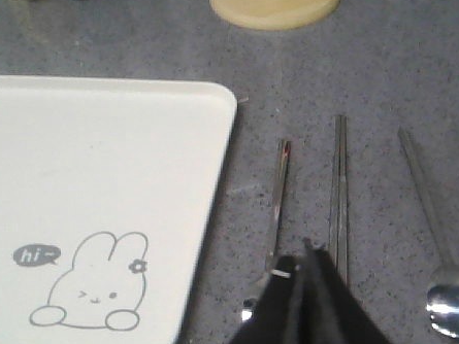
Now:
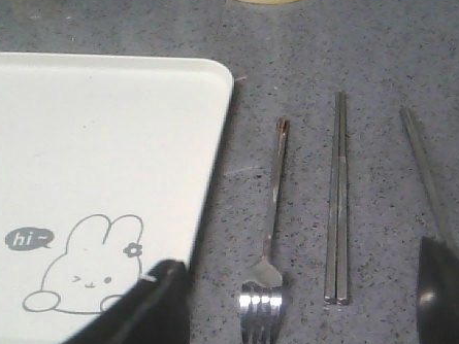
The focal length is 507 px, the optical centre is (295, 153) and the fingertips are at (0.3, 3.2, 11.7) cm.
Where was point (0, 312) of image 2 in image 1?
[7, 326]
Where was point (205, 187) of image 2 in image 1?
[209, 206]
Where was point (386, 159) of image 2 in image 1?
[385, 178]
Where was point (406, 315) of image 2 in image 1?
[405, 330]
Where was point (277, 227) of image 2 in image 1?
[278, 244]
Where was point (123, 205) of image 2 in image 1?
[128, 222]
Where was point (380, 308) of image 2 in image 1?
[379, 323]
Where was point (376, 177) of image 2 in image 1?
[376, 196]
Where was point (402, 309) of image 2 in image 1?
[401, 324]
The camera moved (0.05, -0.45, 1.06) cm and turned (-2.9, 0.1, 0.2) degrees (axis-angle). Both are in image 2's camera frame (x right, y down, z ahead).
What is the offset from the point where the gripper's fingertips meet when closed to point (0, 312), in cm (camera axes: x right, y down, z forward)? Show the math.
In image 1: (7, 326)
Lens distortion: small
Without the rotation = (7, 326) rotated by (2.9, -0.1, -0.2) degrees = (11, 299)
Shift in y = 299 - 312 = -13 px
Pixels from centre = 299 - 153 = 146 px
Depth = (focal length * move down - pixels from centre * move ahead) / shift = (507 * (-0.45) - 146 * 1.06) / (-13) = (-228.15 - 154.76) / (-13) = -382.91 / (-13) = 29.5 cm
Right of the camera ≈ -17.0 cm
Down from the camera ≈ 9.2 cm
From the fingertips = (right, down, depth) - fingertips = (-17.0, 9.2, 29.5) - (0.3, 3.2, 11.7) = (-17.3, 6.0, 17.8) cm
Would closing now pinch that exact spot? no
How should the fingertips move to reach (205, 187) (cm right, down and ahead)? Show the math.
In image 1: (209, 206)
Lens distortion: small
Without the rotation = (209, 206) rotated by (2.9, -0.1, -0.2) degrees = (209, 180)
Shift in y = 180 - 187 = -7 px, too small to triangulate
Depth by eye ≈ 34.5 cm
Right of the camera = (x - centre x) * depth / focal length = (205 - 295) * 34.5 / 507 = -6.1 cm
Down from the camera = (y - centre y) * depth / focal length = (187 - 153) * 34.5 / 507 = 2.3 cm
From the fingertips = (right, down, depth) - fingertips = (-6.1, 2.3, 34.5) - (0.3, 3.2, 11.7) = (-6.4, -0.9, 22.8) cm
Would closing now pinch that exact spot? no
